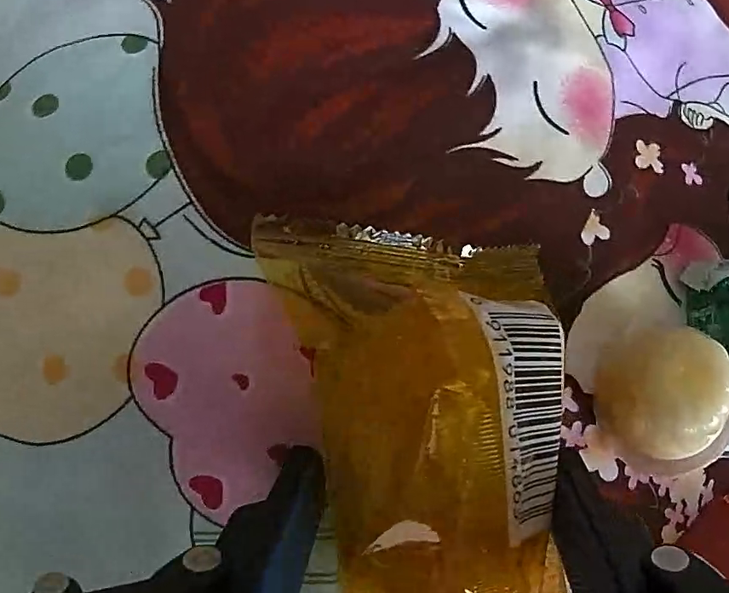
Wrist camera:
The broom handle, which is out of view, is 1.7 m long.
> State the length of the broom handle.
1.7 m
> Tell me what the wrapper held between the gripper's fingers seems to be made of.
It seems to be made of thin, shiny, see-through plastic film.
> i need the depth for the spot at (x=131, y=191)
(in cm) No need to be exact.
12 centimetres, roughly.
> Note to self: check how much farther the spot at (x=708, y=323) is from the camera than the yellow snack packet near (x=441, y=465). (in cm) No need to be exact.
Looks like 5 centimetres.
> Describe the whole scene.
A dark gripper is closing around or holding an amber-yellow plastic packet with a barcode label. Beneath it is a surface printed with cartoon art, including a face with closed eyes, dark red-brown areas and pastel shapes with dots and hearts. A round, cream-colored object sits at the right, near a bit of something green.
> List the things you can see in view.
In view are an amber-yellow packet with a barcode, dark gripper fingers, a round cream-colored object, part of something green, part of something red at the lower right, and a cartoon-printed surface.
> The spot at (x=264, y=299): more than 5 centimetres from the lens or not? (yes/no)
yes
